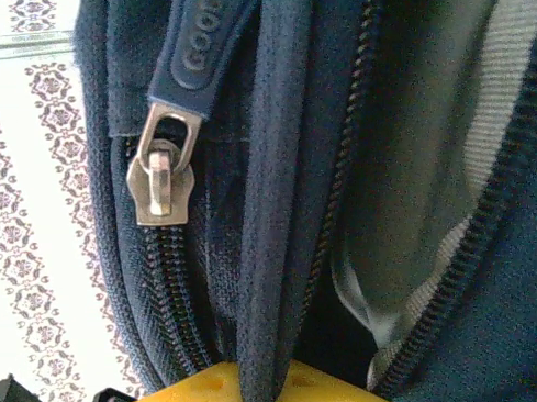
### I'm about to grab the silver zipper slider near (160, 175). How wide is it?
0.4 in

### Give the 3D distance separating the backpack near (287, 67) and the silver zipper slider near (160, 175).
1.2 in

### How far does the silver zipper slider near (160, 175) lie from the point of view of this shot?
3.1 in

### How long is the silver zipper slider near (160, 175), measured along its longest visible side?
0.9 in

